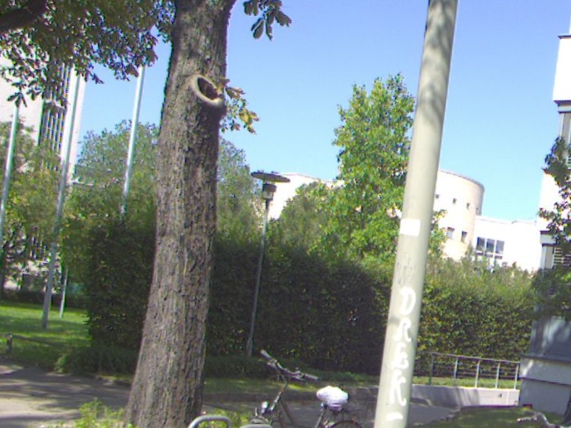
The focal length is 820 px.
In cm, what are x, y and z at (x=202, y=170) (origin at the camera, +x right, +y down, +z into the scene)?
(-70, -36, 801)

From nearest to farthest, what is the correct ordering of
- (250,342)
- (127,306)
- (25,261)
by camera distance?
1. (127,306)
2. (250,342)
3. (25,261)

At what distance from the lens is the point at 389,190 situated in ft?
107

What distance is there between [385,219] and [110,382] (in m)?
18.7

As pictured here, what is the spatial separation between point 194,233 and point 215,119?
102cm

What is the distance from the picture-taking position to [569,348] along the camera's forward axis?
1771 cm

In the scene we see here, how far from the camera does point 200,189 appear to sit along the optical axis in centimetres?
799

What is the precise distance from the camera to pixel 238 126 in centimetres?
858

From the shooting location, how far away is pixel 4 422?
1010cm

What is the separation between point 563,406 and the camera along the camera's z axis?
17.4m

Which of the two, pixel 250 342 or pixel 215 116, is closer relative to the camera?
pixel 215 116

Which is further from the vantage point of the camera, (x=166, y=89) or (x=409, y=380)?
(x=166, y=89)

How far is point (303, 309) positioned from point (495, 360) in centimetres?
936

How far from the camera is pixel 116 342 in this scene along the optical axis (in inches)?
689

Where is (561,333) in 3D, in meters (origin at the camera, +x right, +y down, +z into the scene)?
(6.23, 2.55, 17.89)

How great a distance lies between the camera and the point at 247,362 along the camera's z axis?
18.7m

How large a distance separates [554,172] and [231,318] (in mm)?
7894

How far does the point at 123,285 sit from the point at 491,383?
13583 millimetres

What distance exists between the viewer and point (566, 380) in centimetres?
1751

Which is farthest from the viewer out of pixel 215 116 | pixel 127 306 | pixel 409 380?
pixel 127 306

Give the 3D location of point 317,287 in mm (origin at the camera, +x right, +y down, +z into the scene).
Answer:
(778, 1728, 20578)

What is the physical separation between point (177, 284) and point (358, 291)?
46.3 ft

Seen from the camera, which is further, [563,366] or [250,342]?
[250,342]
